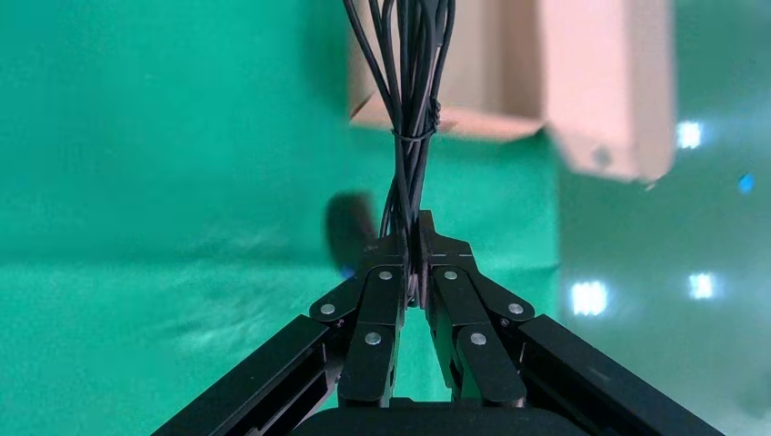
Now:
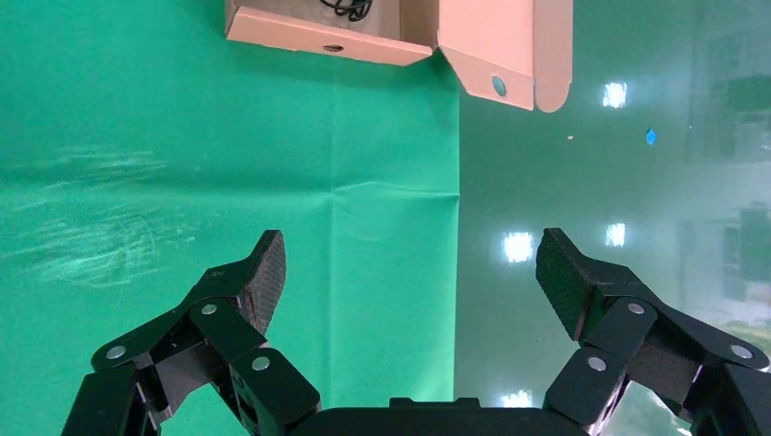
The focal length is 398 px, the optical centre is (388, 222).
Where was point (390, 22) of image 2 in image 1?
[494, 96]
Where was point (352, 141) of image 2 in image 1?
[454, 215]
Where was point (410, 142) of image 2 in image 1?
[509, 213]
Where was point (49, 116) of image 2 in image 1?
[197, 201]
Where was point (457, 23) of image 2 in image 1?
[558, 97]
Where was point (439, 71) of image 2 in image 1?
[537, 142]
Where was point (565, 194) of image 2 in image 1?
[668, 263]
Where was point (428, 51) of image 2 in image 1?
[534, 126]
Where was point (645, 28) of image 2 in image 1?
[749, 85]
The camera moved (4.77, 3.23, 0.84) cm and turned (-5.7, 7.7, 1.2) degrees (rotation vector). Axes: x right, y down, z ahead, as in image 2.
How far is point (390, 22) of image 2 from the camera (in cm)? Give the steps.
In image 1: (494, 96)
Lens distortion: small
Without the rotation = (494, 96) rotated by (5.7, -7.7, -1.2) degrees = (438, 53)
Parallax in x = 438 - 390 = 48 px
Pixels from centre = 438 - 388 = 50 px
Depth = (focal length · move right - pixels from centre · move ahead) / parallax = (398 · 4.77 - 50 · 0.84) / 48 = (1898.46 - 42) / 48 = 1856.46 / 48 = 38.7 cm
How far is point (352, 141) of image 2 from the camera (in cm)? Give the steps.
In image 1: (454, 215)
Lens distortion: small
Without the rotation = (454, 215) rotated by (5.7, -7.7, -1.2) degrees = (400, 175)
Parallax in x = 400 - 352 = 48 px
Pixels from centre = 400 - 388 = 12 px
Depth = (focal length · move right - pixels from centre · move ahead) / parallax = (398 · 4.77 - 12 · 0.84) / 48 = (1898.46 - 10.08) / 48 = 1888.38 / 48 = 39.3 cm
